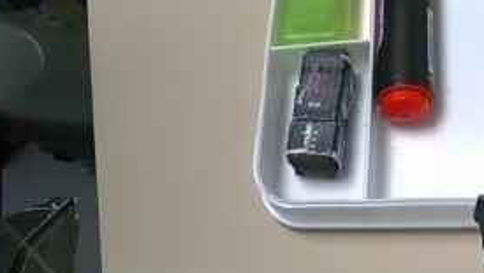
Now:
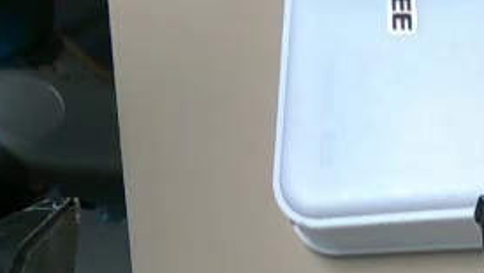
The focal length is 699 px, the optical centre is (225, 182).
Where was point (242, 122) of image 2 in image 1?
[215, 90]
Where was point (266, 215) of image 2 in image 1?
[241, 187]
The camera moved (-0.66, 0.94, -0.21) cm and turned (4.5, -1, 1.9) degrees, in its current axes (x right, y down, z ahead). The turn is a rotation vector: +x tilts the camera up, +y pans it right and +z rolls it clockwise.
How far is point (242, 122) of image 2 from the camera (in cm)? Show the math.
Same point in image 1: (215, 90)
Lens distortion: small
Without the rotation = (215, 90) rotated by (-4.5, 1, -1.9) degrees = (225, 146)
Disparity in y = 146 - 122 = 24 px
Pixels from centre = 146 - 182 = -36 px
Depth = (focal length × move down - pixels from centre × move ahead) / disparity = (699 × 0.94 - (-36) × (-0.21)) / 24 = (657.06 - 7.56) / 24 = 649.5 / 24 = 27.1 cm
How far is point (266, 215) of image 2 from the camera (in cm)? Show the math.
Same point in image 1: (241, 187)
Lens distortion: small
Without the rotation = (241, 187) rotated by (-4.5, 1, -1.9) degrees = (254, 241)
Disparity in y = 241 - 215 = 26 px
Pixels from centre = 241 - 182 = 59 px
Depth = (focal length × move down - pixels from centre × move ahead) / disparity = (699 × 0.94 - 59 × (-0.21)) / 26 = (657.06 - (-12.39)) / 26 = 669.45 / 26 = 25.7 cm
